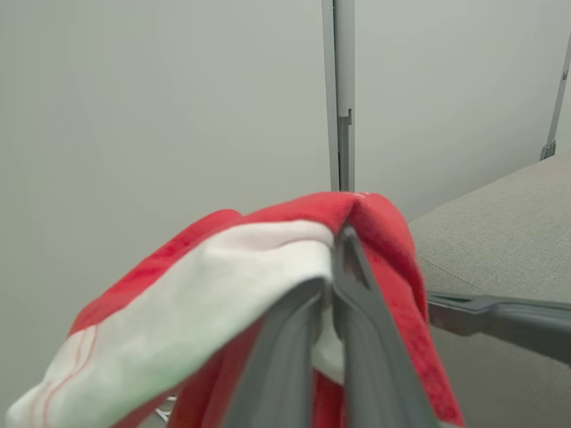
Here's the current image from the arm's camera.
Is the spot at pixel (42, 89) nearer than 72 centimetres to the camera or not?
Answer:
yes
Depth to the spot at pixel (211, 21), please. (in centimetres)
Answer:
56.3
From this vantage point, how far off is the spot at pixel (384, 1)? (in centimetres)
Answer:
71.1
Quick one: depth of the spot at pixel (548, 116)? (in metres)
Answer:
1.250
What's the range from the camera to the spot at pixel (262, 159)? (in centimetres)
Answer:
69.5
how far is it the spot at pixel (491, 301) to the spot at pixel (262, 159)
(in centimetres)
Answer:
60.0
